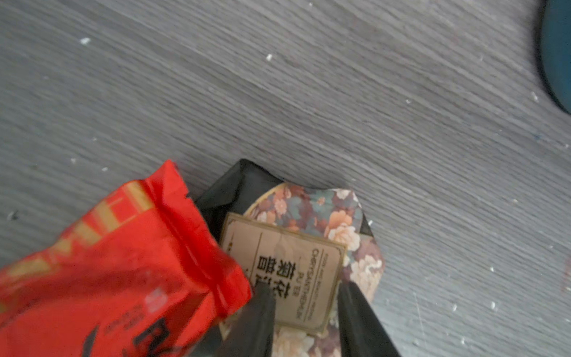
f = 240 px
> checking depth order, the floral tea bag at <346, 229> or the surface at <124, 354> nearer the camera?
The surface at <124, 354>
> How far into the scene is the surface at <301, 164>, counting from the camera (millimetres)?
103 millimetres
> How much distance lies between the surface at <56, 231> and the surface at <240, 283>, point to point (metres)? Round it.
0.07 metres
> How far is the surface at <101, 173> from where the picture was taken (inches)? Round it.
4 inches
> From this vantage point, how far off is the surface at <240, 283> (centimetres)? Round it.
8 centimetres
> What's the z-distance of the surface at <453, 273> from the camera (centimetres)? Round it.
11 centimetres
